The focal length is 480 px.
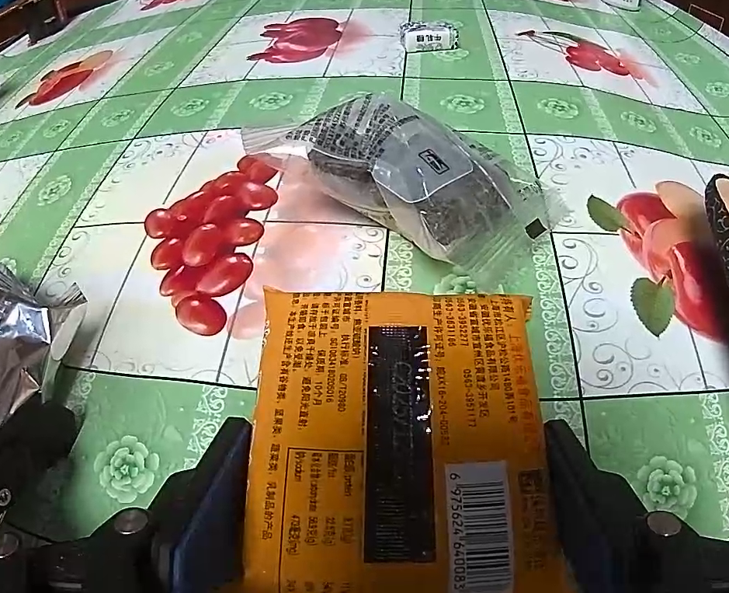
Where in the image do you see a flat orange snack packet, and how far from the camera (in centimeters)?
(394, 463), 10.1 centimeters

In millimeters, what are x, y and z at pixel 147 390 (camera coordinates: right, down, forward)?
(-67, 29, 134)

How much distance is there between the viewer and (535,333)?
5.53 inches

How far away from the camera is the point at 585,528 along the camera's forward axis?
7.5 centimetres

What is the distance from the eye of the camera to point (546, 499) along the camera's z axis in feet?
0.30

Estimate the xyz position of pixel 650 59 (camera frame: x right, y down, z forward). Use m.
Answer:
(0.216, -0.183, 0.283)

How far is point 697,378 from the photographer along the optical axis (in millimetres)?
124

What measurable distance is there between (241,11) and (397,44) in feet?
0.57

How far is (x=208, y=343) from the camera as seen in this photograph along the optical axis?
14.4 cm

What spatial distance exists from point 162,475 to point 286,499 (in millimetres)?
45

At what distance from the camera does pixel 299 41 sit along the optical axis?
0.965ft

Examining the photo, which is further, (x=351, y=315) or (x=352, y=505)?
(x=351, y=315)

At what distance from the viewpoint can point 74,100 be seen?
0.28 meters

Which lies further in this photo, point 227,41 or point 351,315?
point 227,41

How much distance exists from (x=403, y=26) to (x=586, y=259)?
0.664 feet

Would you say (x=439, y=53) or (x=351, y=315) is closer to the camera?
(x=351, y=315)

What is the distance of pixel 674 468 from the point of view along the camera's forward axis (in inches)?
4.26
